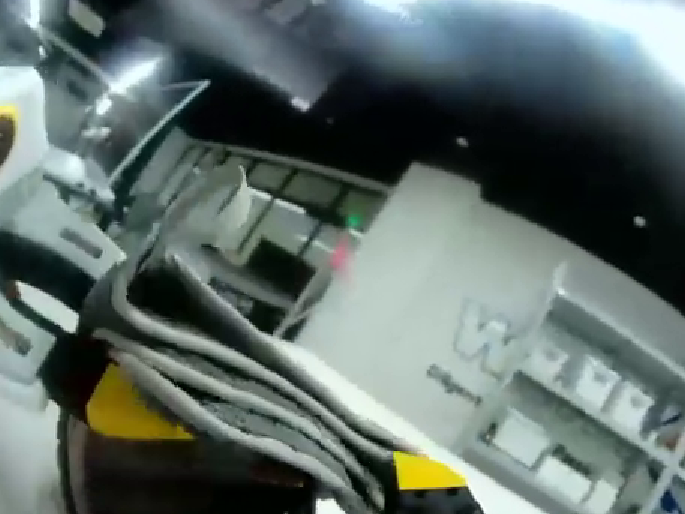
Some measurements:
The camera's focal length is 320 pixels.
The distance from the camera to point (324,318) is 2.71 m.
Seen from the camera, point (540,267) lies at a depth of 2.41 m.
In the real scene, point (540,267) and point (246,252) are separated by 3.62 m, point to point.
